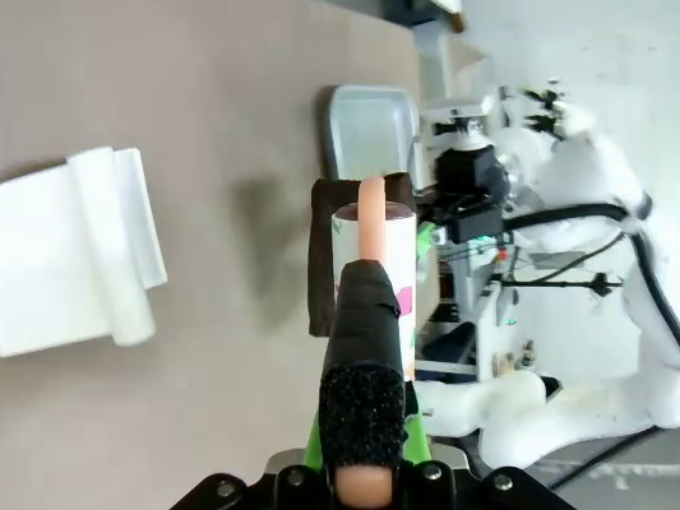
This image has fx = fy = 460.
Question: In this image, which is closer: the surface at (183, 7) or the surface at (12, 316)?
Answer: the surface at (12, 316)

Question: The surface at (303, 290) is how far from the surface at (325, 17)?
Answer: 368 mm

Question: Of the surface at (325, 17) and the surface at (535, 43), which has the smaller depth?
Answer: the surface at (325, 17)

